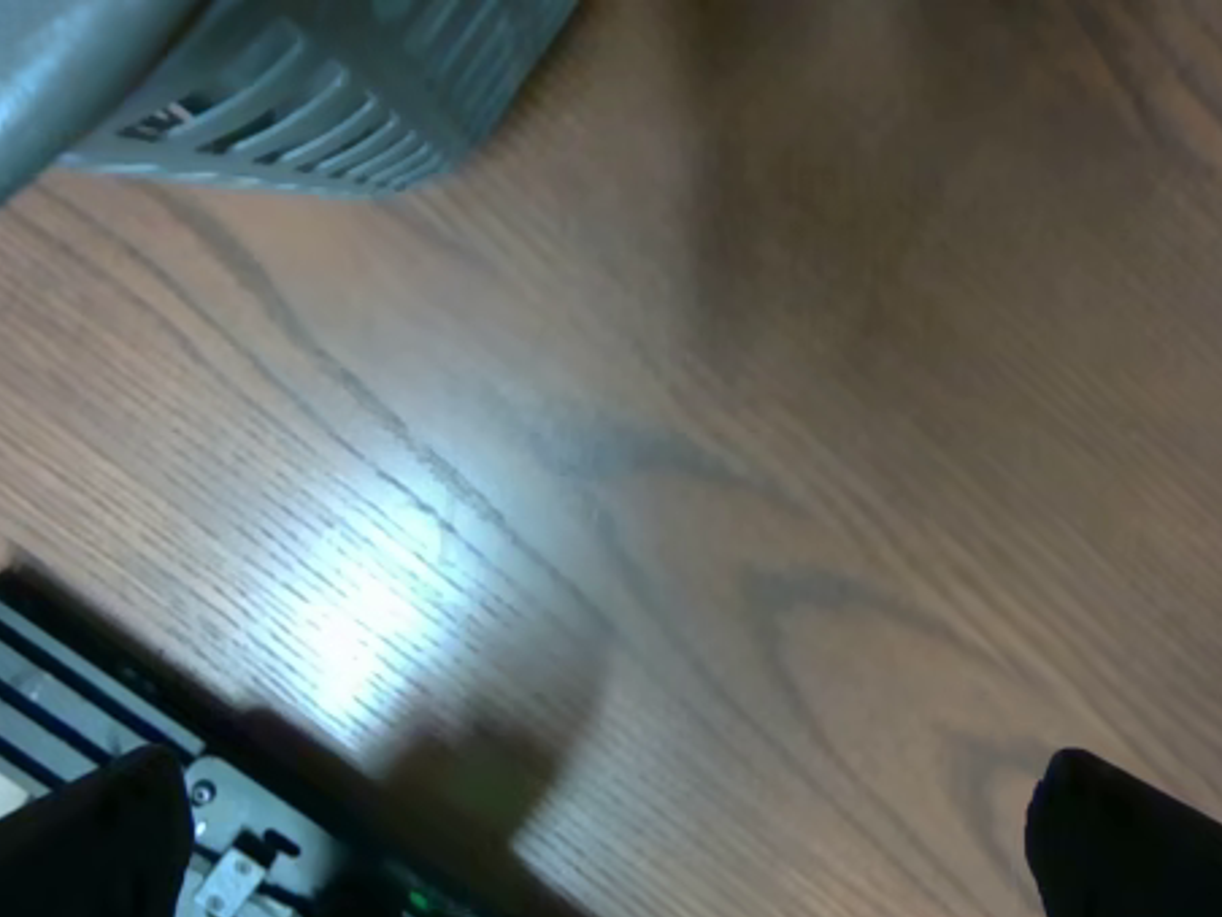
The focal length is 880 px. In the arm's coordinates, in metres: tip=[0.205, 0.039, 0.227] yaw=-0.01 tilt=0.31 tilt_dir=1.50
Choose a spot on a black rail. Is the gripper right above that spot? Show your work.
Black rail: pixel (90, 718)
Where the gripper would land: (591, 485)
Offset right in the image ≈ -0.192 m
Offset up in the image ≈ -0.091 m
Image right, in the arm's axes = (cos(yaw), sin(yaw)) = (cos(-0.01), sin(-0.01)) = (1.000, -0.010)
Image up, in the arm's axes = (-sin(yaw), cos(yaw)) = (0.010, 1.000)
Move = offset right × image right + offset up × image up = -0.192 × (1.000, -0.010) + (-0.091) × (0.010, 1.000) = (-0.193, -0.089) m
Target = tip + move = (0.205, 0.039) + (-0.193, -0.089) = (0.012, -0.050) m
Distance to move = √((-0.193)² + (-0.089)²) = 0.213 m
Lined up (within 0.02 m)? 0.213 ≥ 0.02, so no
